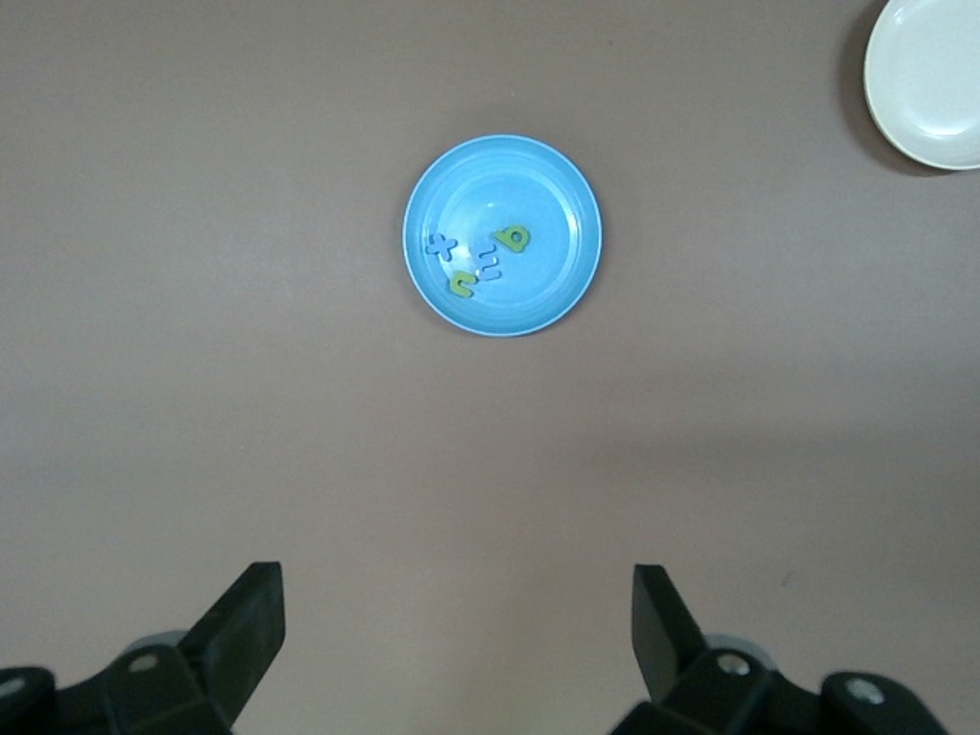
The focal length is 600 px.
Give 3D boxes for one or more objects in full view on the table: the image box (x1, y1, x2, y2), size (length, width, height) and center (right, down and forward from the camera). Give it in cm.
1. blue plate: [403, 135, 602, 337]; [19.6, 19.4, 1.9]; [1.2, -13.2, 61.0] cm

